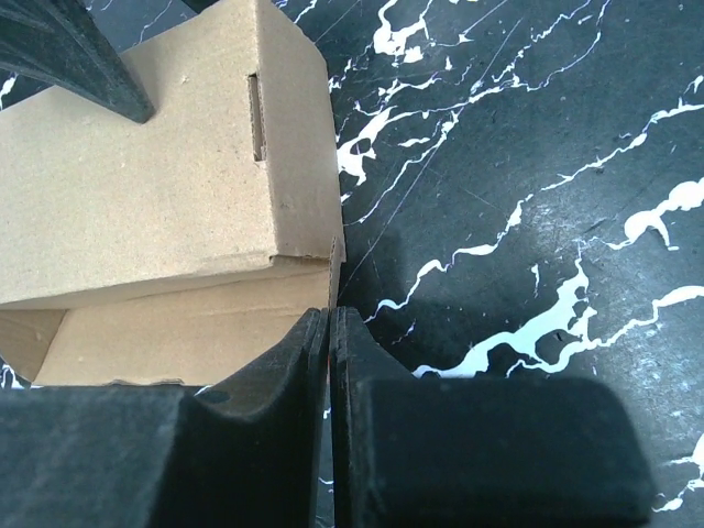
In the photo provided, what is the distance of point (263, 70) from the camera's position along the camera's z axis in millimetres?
140

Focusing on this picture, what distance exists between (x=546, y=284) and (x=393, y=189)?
0.222ft

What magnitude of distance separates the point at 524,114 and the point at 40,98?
20.0cm

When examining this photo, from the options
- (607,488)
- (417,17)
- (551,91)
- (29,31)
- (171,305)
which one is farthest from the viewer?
(171,305)

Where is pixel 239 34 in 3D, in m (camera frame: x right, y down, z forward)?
(-0.038, -0.077, 0.142)

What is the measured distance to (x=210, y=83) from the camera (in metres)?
0.145

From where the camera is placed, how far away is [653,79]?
13.9 cm

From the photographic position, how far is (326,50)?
0.623 feet

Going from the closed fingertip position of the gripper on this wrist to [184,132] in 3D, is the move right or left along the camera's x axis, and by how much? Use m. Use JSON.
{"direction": "left", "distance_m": 0.050}

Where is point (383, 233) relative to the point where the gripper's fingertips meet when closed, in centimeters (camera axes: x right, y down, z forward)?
(2.0, -3.1, 2.6)

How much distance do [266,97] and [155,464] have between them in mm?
130

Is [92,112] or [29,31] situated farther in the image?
[92,112]

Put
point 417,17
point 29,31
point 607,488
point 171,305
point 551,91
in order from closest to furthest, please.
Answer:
point 607,488 < point 29,31 < point 551,91 < point 417,17 < point 171,305

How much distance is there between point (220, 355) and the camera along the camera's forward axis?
18.5 cm

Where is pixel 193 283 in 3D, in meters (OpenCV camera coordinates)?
(-0.061, 0.006, 0.165)

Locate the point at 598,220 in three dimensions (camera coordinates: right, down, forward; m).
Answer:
(0.083, -0.016, 0.144)

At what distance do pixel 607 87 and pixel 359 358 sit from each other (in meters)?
0.127

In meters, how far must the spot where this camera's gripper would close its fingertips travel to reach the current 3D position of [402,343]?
0.037

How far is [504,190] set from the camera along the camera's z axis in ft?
0.515

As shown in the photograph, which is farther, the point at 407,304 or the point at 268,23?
the point at 407,304

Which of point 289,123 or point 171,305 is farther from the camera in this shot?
point 171,305

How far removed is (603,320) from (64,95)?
8.86 inches

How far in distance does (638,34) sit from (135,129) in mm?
178

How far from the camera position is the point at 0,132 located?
0.195 meters

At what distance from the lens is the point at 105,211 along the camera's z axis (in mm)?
165

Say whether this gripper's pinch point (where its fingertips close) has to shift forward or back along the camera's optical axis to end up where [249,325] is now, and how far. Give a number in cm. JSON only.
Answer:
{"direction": "forward", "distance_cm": 3.3}

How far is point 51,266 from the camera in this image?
176 millimetres
